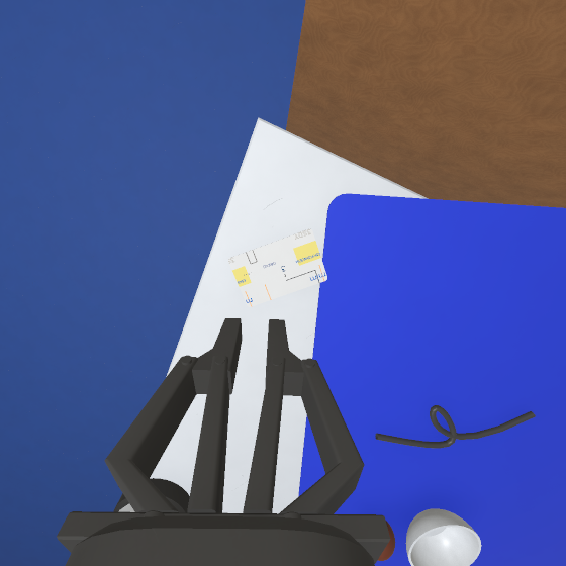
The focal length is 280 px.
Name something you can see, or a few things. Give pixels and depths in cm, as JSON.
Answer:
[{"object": "bowl", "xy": [442, 540], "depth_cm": 37.1}]

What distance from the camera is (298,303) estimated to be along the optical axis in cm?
28.4

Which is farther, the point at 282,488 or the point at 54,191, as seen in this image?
the point at 54,191

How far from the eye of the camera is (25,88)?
2.974 ft

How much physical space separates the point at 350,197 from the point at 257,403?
9.55 inches

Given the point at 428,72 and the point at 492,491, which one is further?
the point at 492,491

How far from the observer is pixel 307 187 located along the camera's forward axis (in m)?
0.25

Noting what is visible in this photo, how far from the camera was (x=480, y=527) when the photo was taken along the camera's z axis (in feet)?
1.24

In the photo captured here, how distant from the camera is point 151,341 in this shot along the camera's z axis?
116.2 cm

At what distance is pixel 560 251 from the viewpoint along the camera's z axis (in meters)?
0.28

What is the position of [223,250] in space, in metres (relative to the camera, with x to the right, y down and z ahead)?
(-0.057, -0.032, 0.267)

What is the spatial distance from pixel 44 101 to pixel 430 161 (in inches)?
47.26

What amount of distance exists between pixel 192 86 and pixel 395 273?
998 millimetres

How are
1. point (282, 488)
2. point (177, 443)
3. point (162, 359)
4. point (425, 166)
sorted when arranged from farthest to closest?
point (162, 359)
point (425, 166)
point (282, 488)
point (177, 443)

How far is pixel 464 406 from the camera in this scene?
1.061 ft

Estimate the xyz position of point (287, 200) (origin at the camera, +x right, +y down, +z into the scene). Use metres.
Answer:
(0.004, -0.076, 0.257)

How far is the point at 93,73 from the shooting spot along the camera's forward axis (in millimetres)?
901

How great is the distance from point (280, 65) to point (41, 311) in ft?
4.22
